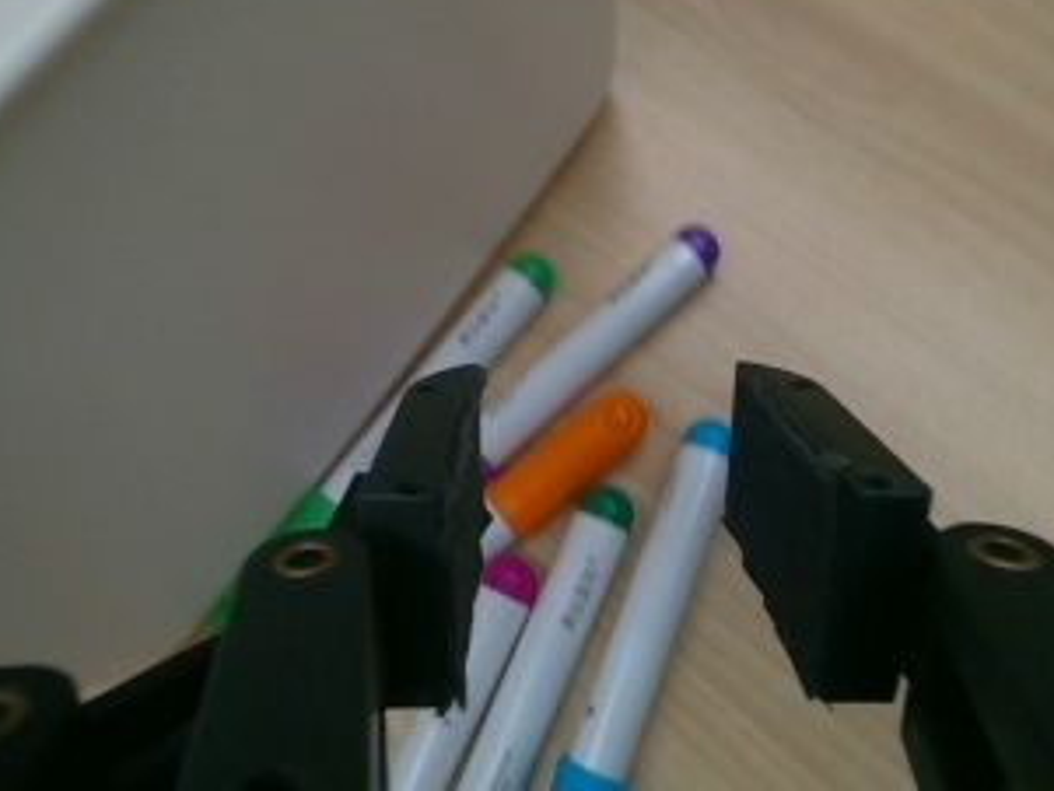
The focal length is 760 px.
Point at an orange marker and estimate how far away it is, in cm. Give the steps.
Position in the image: (565, 463)
Opposite edges: (532, 446), (576, 496)
Apparent size = sqrt((576 - 532)^2 + (496 - 446)^2) = 67 px
Real size ≈ 1.7 cm
Depth = focal length * real size / apparent size = 760 * 1.7 / 67 = 19.3 cm
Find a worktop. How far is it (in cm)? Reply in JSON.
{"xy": [1027, 176], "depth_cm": 21.8}
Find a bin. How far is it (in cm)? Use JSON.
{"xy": [152, 250], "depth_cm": 11.1}
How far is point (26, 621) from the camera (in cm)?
13.9
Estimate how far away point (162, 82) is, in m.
0.096
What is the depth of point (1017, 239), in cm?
21.2
